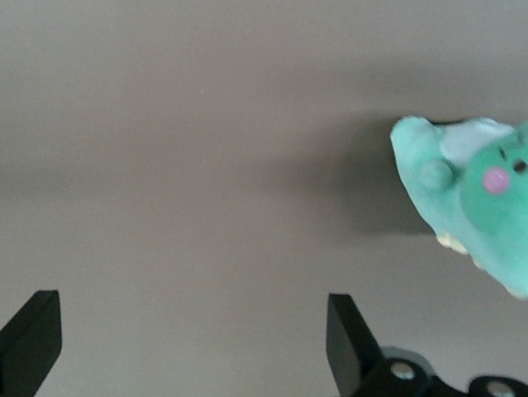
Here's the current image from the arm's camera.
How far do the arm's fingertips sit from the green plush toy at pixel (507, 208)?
About 22.9 centimetres
